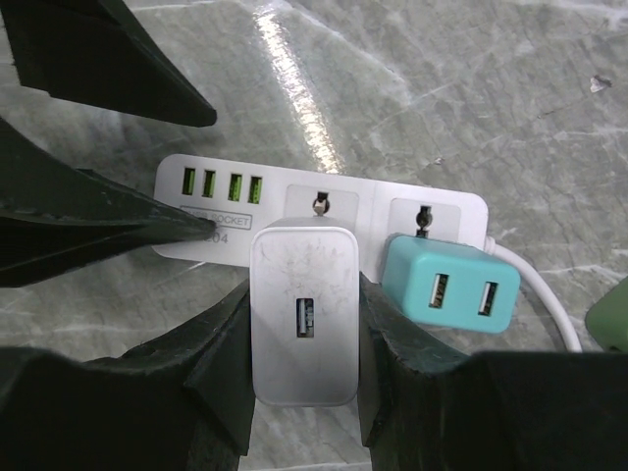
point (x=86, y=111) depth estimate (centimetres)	21
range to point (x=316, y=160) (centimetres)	21
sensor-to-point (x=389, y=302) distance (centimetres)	11
